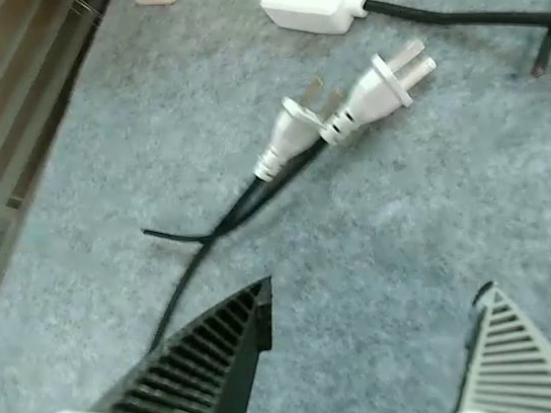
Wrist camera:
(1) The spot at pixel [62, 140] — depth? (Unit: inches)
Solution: 14.6 inches
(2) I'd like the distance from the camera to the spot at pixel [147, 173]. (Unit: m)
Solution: 0.285 metres
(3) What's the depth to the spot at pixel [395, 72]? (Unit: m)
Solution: 0.175 metres
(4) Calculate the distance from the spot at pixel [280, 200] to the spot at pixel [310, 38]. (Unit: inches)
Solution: 3.5 inches
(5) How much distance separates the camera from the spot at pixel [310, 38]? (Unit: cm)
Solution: 23.6 centimetres
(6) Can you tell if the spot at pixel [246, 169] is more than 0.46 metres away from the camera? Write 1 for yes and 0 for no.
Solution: 0
